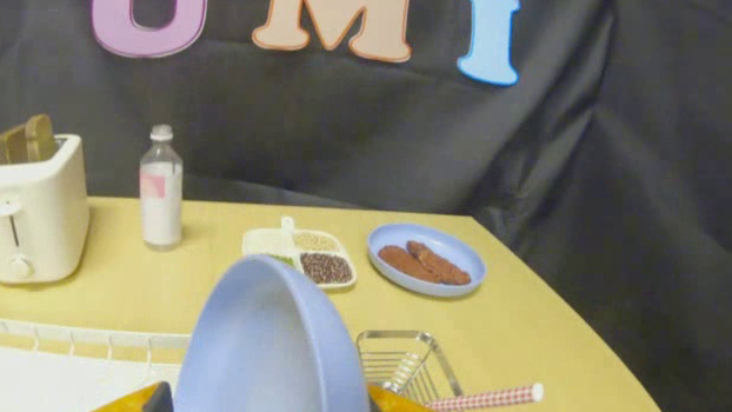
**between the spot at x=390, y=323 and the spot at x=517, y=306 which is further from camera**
spot at x=517, y=306

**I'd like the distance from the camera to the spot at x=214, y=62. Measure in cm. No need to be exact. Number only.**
75

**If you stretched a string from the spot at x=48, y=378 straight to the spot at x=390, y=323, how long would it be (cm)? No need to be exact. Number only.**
41

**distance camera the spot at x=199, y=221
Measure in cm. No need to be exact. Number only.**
62

